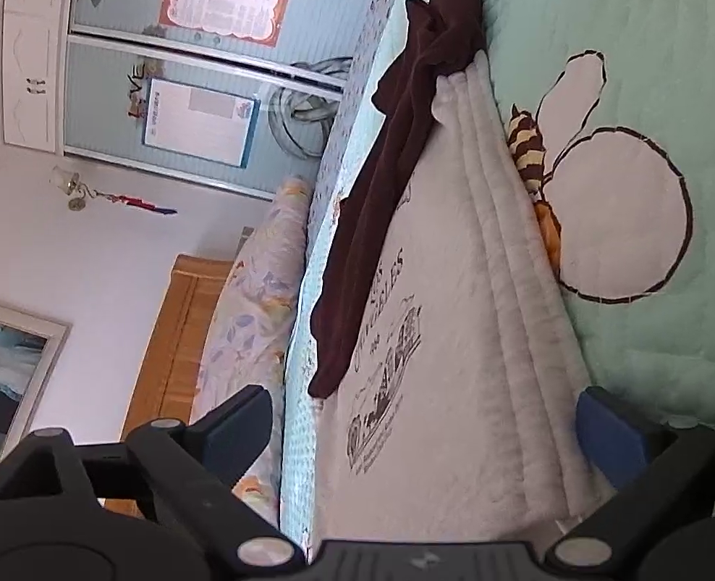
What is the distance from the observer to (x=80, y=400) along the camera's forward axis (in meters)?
1.878

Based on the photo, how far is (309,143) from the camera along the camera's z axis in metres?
2.868

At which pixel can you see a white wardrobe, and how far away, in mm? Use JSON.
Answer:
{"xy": [29, 12], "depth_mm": 2274}

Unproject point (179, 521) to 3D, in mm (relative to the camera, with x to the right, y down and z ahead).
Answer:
(-26, 33, 69)

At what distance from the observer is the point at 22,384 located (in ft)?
6.039

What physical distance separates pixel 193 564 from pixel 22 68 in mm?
3367

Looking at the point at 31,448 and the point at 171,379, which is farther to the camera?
the point at 171,379

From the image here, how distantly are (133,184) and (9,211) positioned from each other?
2.473 ft

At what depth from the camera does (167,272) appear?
247.8cm

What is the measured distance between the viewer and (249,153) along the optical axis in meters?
2.906

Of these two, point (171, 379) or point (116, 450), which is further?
point (171, 379)

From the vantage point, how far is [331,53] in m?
2.554

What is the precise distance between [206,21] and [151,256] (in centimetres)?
121.0

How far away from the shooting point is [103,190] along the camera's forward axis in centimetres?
276.4

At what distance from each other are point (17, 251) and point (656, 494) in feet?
9.298

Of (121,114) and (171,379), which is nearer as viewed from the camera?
(171,379)

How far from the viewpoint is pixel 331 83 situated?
8.708ft

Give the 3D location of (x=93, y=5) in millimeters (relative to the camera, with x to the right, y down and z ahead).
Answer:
(-1461, -1465, 2330)
